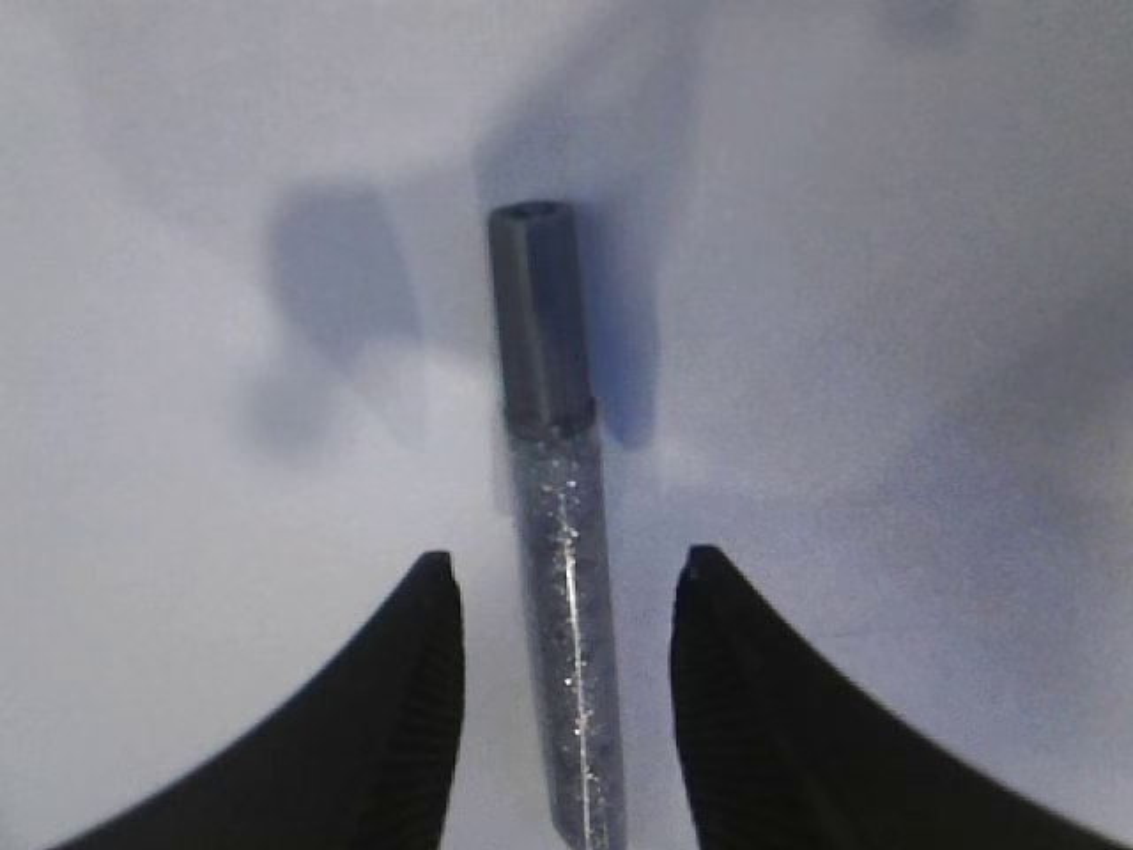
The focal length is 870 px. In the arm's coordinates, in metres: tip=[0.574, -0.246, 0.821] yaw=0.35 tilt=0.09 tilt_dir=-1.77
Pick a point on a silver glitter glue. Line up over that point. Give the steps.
Silver glitter glue: at (551, 445)
Spot straight below the gripper: (564, 516)
Offset right in the picture ~ -0.002 m
Offset up in the picture ~ 0.012 m
Picture right, in the arm's axes = (cos(yaw), sin(yaw)) = (cos(0.35), sin(0.35)) = (0.939, 0.343)
Picture up, in the arm's axes = (-sin(yaw), cos(yaw)) = (-0.343, 0.939)
Move = offset right * picture right + offset up * picture up = -0.002 * (0.939, 0.343) + 0.012 * (-0.343, 0.939) = (-0.006, 0.011) m
Target = tip + move = (0.574, -0.246) + (-0.006, 0.011) = (0.568, -0.235) m
Distance to move = sqrt((-0.006)**2 + 0.011**2) = 0.013 m
Lined up to begin with (within 0.02 m)? 0.013 < 0.02, so yes
